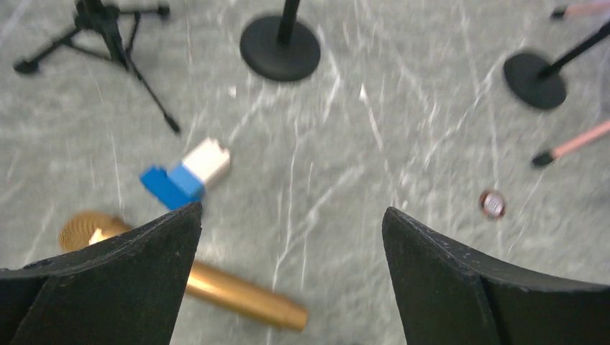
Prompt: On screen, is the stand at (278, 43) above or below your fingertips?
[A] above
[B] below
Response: [A]

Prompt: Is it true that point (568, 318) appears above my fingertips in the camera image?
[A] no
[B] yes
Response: [A]

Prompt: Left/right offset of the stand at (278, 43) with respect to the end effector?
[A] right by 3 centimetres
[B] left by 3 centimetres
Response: [B]

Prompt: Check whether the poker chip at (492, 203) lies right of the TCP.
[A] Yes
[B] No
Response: [A]

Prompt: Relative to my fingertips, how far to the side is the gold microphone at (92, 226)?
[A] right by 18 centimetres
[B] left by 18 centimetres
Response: [B]

